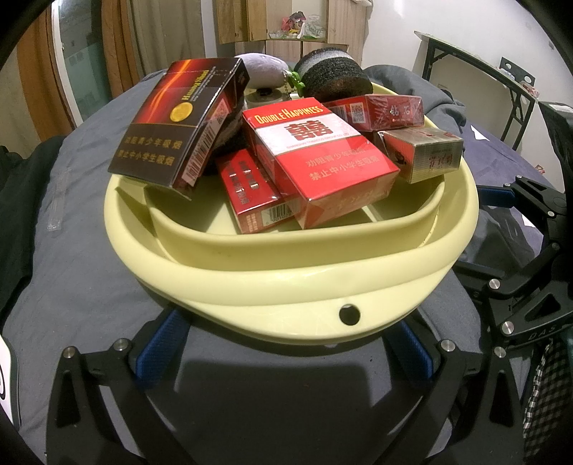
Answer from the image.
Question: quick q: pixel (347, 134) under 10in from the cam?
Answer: Yep

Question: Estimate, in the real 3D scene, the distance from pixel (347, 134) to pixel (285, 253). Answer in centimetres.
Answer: 8.3cm

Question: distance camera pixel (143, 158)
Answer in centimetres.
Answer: 9.9cm

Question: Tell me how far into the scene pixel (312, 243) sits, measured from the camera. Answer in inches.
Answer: 3.8in

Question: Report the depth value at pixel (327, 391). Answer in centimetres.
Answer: 9.2cm

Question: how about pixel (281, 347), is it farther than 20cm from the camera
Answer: Nope

